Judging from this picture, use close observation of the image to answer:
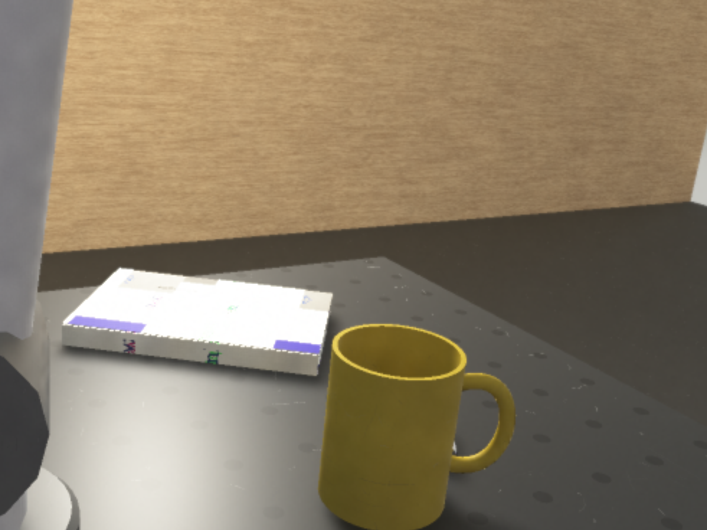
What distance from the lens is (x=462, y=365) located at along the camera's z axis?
1.568 ft

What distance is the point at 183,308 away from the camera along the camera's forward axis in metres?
0.719

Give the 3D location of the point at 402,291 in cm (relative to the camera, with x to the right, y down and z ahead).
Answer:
(5.2, 2.8, 87.9)

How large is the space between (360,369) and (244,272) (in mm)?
445

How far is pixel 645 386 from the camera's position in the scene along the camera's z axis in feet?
8.190

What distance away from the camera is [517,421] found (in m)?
0.628

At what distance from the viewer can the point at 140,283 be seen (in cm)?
76.9

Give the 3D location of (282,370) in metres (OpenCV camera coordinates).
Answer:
(-0.057, 0.085, 0.665)

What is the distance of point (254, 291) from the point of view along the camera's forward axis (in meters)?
0.778

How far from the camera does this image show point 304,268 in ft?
3.012

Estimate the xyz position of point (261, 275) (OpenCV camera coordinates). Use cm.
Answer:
(-9.8, 1.2, 88.0)

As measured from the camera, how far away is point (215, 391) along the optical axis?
0.622 metres

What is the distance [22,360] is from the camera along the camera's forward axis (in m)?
0.344
